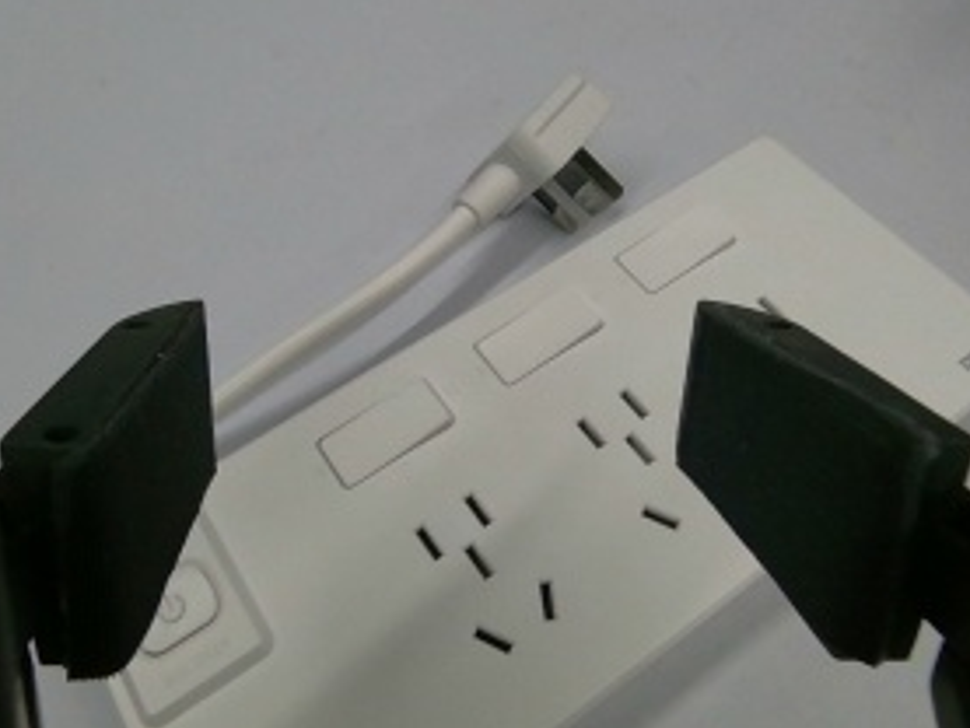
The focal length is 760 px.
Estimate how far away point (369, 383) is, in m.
0.18
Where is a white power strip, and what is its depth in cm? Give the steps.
Location: (485, 551)
Opposite edges: (441, 330), (654, 659)
Size in pixels = sqrt((654 - 441)^2 + (659 - 330)^2) = 392 px
Actual size: about 8.5 cm
Depth = focal length * actual size / size in pixels = 760 * 8.5 / 392 = 16.5 cm
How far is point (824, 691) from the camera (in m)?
0.17
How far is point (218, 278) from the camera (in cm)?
22.8
